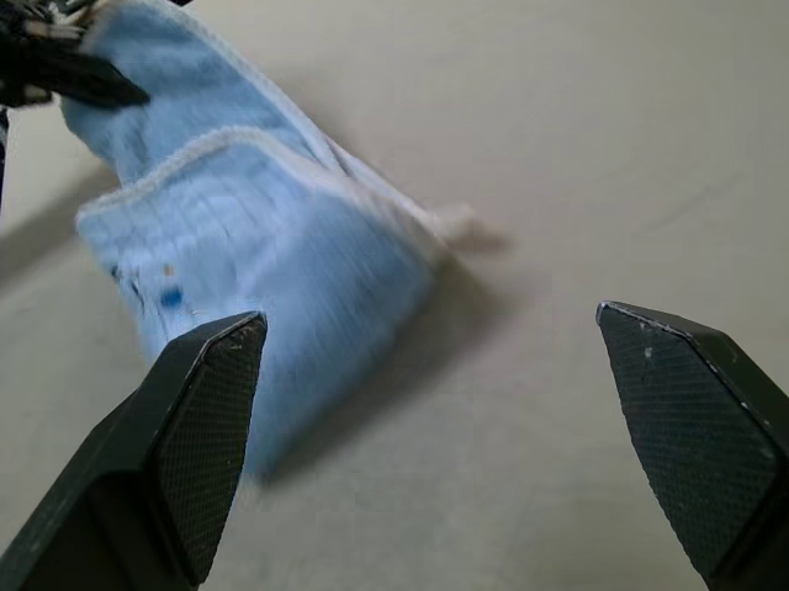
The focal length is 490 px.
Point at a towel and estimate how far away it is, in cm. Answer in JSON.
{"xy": [259, 246], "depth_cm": 20.2}
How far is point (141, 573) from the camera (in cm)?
5.9
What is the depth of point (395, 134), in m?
0.272
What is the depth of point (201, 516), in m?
0.068
